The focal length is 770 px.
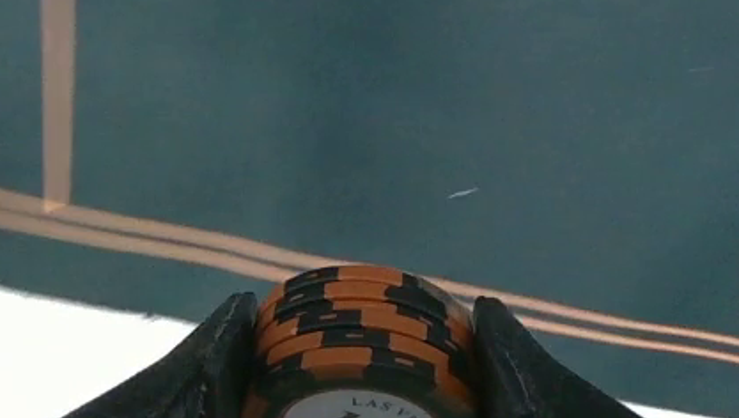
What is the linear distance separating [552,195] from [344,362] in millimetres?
121

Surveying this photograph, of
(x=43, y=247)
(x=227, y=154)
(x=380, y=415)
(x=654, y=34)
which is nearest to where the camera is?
(x=380, y=415)

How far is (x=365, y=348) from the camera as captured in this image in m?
0.115

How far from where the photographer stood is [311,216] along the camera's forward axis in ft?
0.739

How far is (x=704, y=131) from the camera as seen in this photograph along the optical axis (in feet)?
0.669

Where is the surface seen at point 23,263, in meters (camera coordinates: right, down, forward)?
(-0.106, 0.017, 0.240)

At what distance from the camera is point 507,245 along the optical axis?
0.229 m

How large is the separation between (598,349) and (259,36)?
15.0 cm

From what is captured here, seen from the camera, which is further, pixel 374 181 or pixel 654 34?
pixel 374 181

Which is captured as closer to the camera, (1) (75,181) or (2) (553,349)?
(1) (75,181)

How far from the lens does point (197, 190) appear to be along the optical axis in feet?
0.725

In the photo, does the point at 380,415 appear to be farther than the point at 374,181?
No

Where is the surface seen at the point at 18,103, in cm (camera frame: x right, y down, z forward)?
(-9.3, -2.8, 20.6)

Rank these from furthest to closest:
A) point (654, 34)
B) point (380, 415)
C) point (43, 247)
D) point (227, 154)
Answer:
point (43, 247) > point (227, 154) > point (654, 34) > point (380, 415)

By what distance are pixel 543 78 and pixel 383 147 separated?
0.046 meters

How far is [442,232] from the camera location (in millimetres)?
227

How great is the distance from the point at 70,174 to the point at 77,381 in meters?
0.091

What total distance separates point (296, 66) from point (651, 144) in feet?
0.320

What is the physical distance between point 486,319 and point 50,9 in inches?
5.26

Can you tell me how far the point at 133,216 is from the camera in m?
0.228

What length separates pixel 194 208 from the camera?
0.738ft

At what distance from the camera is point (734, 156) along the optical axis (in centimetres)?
20.8

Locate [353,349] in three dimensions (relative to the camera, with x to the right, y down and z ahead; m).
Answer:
(-0.002, 0.021, 0.115)
